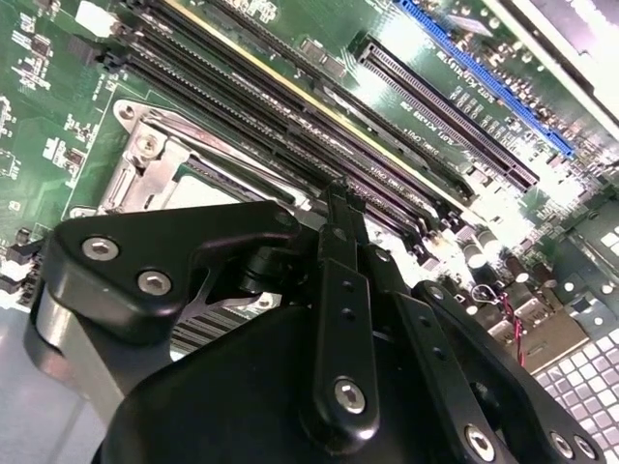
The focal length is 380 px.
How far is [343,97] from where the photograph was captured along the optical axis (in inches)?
5.54

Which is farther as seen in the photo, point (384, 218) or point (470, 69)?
point (384, 218)

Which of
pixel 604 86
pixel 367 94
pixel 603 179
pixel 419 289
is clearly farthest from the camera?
pixel 603 179

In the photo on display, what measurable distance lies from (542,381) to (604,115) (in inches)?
5.77

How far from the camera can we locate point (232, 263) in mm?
106

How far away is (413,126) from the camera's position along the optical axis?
14.9cm

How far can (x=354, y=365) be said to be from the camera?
0.228ft

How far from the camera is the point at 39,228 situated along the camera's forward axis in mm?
171

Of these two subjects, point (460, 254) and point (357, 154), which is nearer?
point (357, 154)

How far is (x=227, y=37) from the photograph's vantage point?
0.127 metres

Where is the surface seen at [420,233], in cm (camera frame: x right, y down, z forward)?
(4.9, 0.1, 16.7)

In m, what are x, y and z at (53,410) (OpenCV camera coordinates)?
(-0.112, 0.079, 0.166)

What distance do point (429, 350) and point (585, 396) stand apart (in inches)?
5.04

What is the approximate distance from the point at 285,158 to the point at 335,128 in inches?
0.89

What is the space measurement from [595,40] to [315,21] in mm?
85

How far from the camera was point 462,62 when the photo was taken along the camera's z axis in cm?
13.0

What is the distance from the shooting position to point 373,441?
0.211 ft

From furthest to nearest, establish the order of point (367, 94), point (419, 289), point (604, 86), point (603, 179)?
point (603, 179) > point (367, 94) > point (419, 289) > point (604, 86)

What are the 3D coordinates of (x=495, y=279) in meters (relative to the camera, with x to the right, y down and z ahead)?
(0.088, 0.024, 0.180)

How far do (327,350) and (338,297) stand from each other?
0.060 feet

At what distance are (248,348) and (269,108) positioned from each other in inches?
3.77

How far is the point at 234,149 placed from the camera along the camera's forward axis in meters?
0.150

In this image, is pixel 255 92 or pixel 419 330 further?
pixel 255 92
